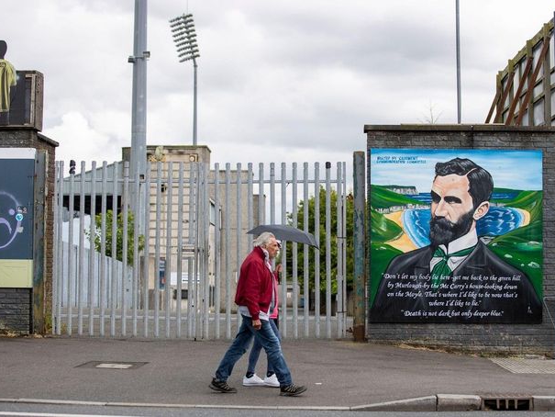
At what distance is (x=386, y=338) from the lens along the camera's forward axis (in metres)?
14.2

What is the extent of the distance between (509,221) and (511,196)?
1.31ft

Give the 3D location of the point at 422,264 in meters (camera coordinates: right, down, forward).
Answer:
(2.24, 0.86, 14.15)

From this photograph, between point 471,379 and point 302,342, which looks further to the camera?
point 302,342

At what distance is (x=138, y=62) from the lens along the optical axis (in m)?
31.7

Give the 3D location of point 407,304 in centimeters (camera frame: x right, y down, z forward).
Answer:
(201, 148, 1419)

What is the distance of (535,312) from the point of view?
14.2 m

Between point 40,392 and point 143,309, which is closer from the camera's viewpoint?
point 40,392

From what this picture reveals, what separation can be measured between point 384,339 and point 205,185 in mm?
3706

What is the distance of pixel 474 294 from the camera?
14225 millimetres

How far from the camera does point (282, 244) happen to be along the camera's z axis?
14.6 metres

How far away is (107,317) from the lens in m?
15.7

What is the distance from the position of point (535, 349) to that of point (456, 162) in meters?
3.15

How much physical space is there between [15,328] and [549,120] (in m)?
10.1

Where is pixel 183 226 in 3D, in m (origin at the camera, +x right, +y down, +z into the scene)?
(-1.54, 0.29, 15.06)

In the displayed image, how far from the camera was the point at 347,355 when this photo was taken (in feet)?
42.5

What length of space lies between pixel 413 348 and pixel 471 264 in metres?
1.58

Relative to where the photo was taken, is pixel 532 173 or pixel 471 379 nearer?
pixel 471 379

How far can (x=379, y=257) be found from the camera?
14171mm

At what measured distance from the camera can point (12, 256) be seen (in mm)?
14723

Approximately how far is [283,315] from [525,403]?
5558 millimetres
